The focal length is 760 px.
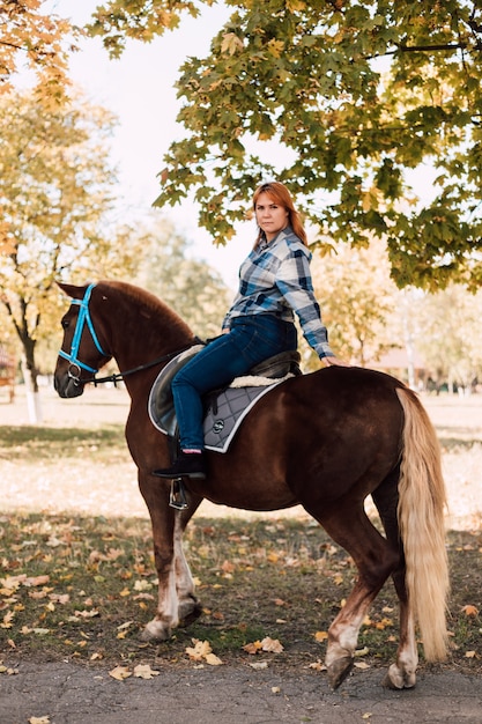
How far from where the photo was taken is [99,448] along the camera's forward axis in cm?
1945

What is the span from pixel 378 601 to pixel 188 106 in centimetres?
490

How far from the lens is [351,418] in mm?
4574

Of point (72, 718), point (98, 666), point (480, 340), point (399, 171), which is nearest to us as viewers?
point (72, 718)

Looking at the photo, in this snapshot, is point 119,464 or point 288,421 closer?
point 288,421

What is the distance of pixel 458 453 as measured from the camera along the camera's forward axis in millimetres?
18016

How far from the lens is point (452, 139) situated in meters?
9.30

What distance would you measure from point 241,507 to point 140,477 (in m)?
0.96

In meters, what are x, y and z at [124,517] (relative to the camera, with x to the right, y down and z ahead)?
(-1.66, 2.20, 10.80)

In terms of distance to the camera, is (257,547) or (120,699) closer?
(120,699)

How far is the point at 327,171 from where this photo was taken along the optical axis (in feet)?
26.9

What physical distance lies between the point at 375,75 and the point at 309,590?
4.76 m

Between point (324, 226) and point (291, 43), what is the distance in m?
2.18

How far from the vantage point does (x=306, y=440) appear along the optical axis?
4.66 m

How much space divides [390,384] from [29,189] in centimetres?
1911

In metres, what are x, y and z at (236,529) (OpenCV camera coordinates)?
(-0.06, 2.21, 10.10)

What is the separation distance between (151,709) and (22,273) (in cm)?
1968

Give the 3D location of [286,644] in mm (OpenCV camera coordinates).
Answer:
(331, 2073, 5590)

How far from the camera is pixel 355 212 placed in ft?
28.2

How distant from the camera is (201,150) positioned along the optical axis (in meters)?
7.43

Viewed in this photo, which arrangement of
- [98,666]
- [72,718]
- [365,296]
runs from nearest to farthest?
[72,718], [98,666], [365,296]

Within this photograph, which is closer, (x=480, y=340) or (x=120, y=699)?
(x=120, y=699)

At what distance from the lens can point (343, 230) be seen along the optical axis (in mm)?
8516
